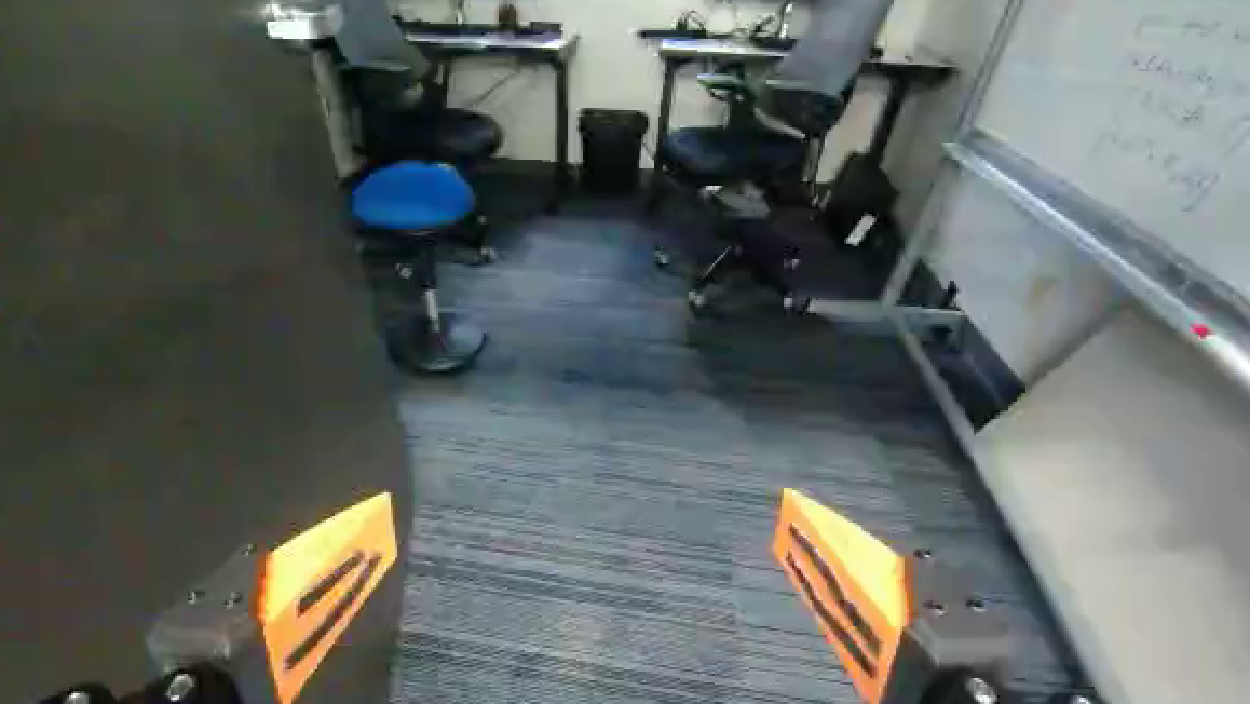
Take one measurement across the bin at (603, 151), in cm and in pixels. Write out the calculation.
Real size: about 30.9 cm
Edges: (583, 151), (640, 151)
Size in the image = 640 - 583 = 57 px
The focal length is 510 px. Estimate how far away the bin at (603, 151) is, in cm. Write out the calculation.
Depth = focal length * real size / size in the image = 510 * 30.9 / 57 = 276.5 cm
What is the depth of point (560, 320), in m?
1.922
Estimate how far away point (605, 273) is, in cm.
222.1
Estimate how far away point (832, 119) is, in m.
1.637
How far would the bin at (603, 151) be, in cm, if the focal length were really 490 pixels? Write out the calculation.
Depth = focal length * real size / size in the image = 490 * 30.9 / 57 = 265.6 cm
